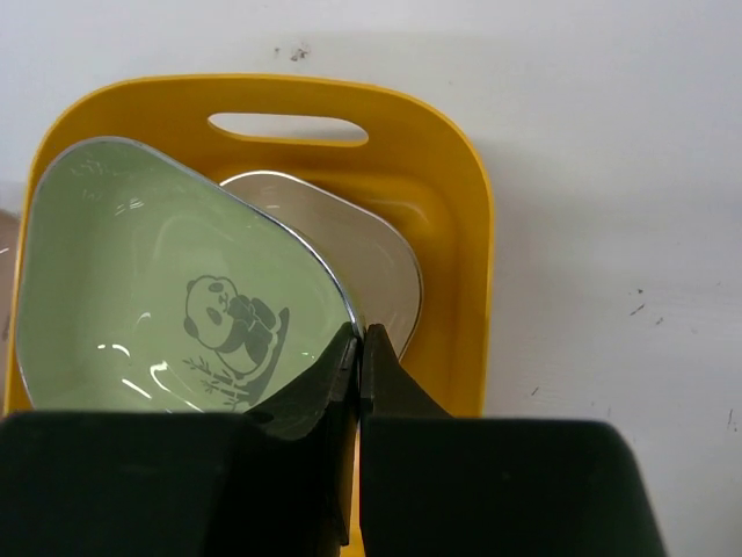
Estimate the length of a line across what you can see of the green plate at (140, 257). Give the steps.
Physical size ≈ 12.0 cm
Edges: (22, 272), (329, 277)
Size in pixels = sqrt((329 - 22)^2 + (277 - 272)^2) = 307 px
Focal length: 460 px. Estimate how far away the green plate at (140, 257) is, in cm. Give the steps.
Distance = focal length * physical size / size in pixels = 460 * 12.0 / 307 = 18.0 cm
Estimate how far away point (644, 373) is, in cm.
28.0
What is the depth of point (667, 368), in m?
0.279
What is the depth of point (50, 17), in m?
0.323
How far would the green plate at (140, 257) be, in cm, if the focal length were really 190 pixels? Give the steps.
Distance = focal length * physical size / size in pixels = 190 * 12.0 / 307 = 7.4 cm
